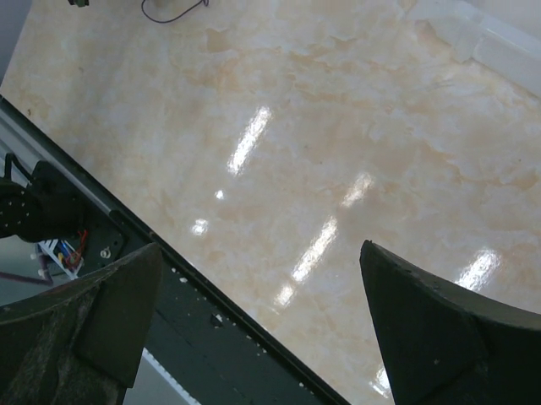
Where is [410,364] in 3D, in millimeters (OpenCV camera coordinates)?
(43, 49, 100)

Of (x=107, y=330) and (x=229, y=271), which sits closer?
(x=107, y=330)

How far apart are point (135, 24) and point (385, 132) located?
0.350m

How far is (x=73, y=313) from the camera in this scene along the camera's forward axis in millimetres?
79

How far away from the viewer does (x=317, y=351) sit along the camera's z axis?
0.357 meters

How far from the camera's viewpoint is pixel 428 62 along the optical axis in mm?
311

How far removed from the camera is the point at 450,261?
309 millimetres

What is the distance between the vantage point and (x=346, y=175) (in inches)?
13.43

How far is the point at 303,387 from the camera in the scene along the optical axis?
36.1 cm

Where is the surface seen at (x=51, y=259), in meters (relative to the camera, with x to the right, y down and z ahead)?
(-0.331, 0.082, 0.497)

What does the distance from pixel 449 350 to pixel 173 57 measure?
430mm

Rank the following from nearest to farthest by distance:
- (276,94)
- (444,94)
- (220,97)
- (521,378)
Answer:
(521,378) → (444,94) → (276,94) → (220,97)

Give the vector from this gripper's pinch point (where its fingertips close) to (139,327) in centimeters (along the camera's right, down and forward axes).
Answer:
(-4.4, 2.5, -2.9)

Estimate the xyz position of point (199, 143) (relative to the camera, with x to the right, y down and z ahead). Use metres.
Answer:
(-0.087, -0.076, 0.402)

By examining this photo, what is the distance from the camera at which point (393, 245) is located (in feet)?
1.072

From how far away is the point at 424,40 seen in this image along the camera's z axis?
311 millimetres

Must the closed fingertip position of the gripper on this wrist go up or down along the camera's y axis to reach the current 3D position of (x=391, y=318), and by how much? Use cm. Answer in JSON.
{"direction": "down", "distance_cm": 1.9}

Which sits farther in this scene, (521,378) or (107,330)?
(107,330)

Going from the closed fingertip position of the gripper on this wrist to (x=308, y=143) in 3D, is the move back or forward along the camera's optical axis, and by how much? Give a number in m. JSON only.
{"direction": "forward", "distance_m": 0.205}

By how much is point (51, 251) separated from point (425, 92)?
53.7 cm

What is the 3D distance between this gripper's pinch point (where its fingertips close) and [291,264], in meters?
0.222

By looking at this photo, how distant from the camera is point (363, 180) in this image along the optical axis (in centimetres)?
33.5

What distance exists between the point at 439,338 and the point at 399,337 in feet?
0.083

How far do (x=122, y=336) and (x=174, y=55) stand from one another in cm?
38.8

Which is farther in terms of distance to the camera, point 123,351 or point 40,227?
point 40,227

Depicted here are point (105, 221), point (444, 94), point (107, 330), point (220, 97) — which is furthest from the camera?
point (105, 221)

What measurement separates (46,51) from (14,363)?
0.577 meters
